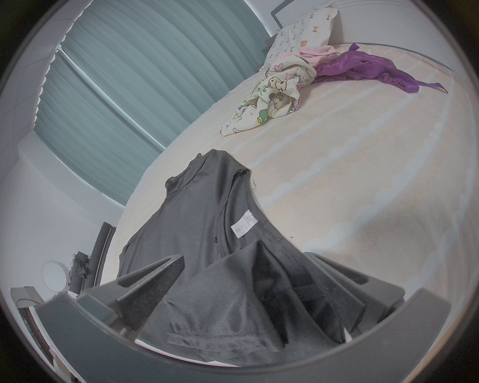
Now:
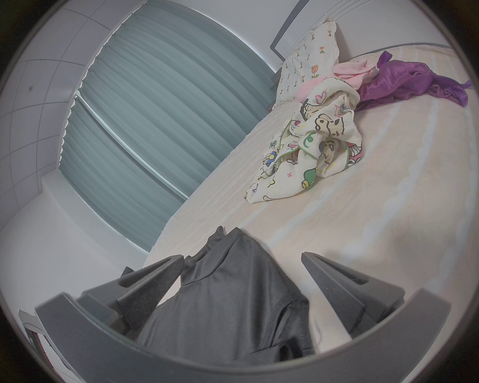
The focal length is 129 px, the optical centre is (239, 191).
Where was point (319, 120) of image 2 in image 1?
[271, 80]
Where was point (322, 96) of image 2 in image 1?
[279, 66]
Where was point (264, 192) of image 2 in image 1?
[233, 126]
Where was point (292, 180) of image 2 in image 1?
[252, 117]
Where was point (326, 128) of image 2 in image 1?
[274, 85]
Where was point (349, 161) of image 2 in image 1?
[290, 109]
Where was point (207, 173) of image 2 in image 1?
[187, 125]
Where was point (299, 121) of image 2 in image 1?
[263, 80]
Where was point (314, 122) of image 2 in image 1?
[268, 81]
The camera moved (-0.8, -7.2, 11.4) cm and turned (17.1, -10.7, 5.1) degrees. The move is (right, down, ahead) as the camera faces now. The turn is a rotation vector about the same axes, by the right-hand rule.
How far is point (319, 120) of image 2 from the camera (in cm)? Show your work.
In image 1: (271, 80)
Lens distortion: too large to triangulate
Depth by eye ≈ 12.6 cm
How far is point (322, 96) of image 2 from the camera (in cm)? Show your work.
In image 1: (279, 66)
Lens distortion: too large to triangulate
Depth by eye ≈ 13.0 cm
